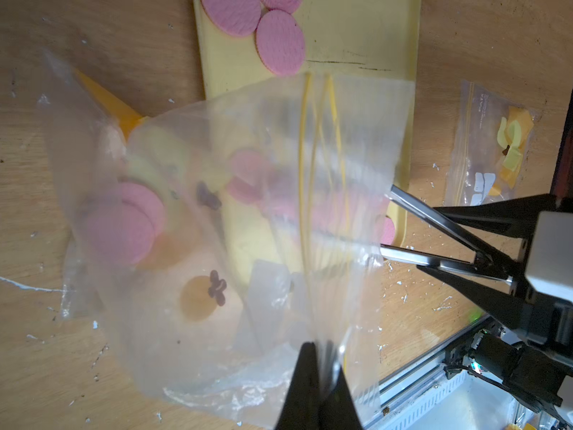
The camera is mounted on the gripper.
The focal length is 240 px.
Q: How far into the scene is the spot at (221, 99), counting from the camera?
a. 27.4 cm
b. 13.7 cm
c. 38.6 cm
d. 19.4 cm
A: d.
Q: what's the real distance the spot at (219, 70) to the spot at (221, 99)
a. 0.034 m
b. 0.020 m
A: b.
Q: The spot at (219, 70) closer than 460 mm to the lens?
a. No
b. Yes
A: b.
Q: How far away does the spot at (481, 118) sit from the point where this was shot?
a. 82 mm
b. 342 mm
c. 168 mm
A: b.
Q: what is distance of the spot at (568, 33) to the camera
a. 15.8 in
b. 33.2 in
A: a.
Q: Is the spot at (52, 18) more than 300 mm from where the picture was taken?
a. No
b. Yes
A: a.
